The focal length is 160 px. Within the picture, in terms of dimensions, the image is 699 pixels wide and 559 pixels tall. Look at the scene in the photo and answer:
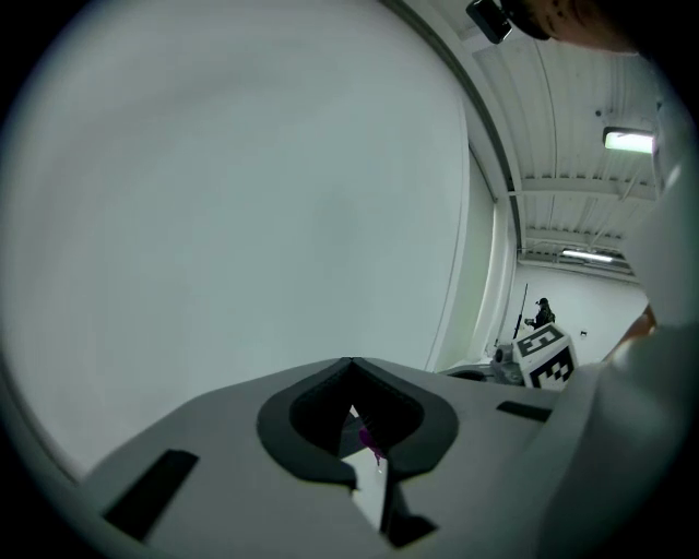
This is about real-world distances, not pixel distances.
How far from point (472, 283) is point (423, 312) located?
122.7 cm

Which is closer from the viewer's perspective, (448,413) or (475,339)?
(448,413)

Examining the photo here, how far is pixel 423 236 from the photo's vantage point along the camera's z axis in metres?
0.47

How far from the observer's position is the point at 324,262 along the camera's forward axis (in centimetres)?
30.0

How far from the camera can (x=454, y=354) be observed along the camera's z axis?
4.616 ft

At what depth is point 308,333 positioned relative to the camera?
30.1cm

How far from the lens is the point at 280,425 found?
4.1cm

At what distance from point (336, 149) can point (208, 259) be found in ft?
0.98

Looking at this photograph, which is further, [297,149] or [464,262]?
[464,262]

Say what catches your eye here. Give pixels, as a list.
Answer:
- ceiling light [630, 141]

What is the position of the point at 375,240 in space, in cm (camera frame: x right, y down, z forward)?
(5.5, -8.5, 36.1)

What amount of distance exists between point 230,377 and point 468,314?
1852mm

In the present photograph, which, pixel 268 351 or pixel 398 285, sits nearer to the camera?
pixel 268 351

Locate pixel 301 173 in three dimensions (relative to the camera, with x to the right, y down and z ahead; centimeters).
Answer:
(-8.3, -18.0, 24.7)

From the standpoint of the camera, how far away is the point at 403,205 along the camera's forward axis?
40.1 centimetres

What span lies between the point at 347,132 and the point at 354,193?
0.14m

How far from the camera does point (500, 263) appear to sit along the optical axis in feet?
5.78

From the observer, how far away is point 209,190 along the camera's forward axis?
17.5cm
